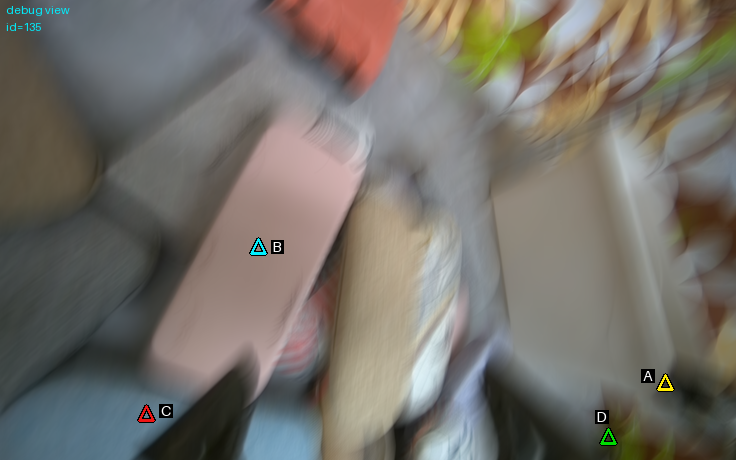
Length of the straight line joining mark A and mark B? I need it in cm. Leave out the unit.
35.8
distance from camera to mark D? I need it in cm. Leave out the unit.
57.8
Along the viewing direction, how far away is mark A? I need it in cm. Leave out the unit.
22.7
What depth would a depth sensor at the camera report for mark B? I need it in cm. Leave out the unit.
15.6
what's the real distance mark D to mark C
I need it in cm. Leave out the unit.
86.8
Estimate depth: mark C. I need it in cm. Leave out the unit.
12.8
